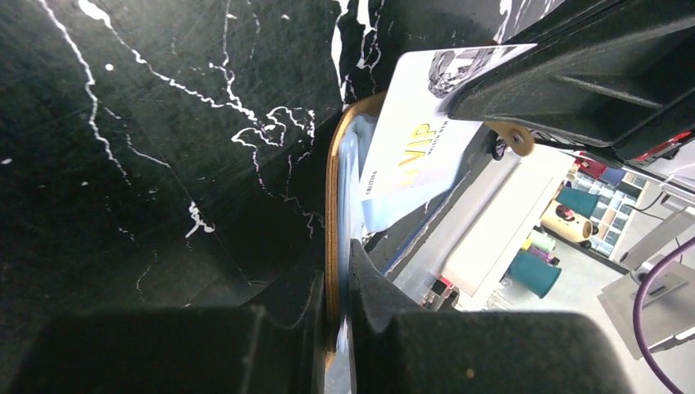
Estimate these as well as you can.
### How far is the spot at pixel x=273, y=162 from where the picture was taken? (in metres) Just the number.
0.119

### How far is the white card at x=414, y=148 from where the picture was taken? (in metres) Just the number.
0.152

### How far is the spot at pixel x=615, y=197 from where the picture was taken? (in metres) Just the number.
2.787

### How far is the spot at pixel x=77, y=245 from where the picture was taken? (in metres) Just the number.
0.079

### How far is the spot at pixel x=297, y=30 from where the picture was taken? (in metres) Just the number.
0.096

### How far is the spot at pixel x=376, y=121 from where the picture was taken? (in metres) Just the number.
0.145

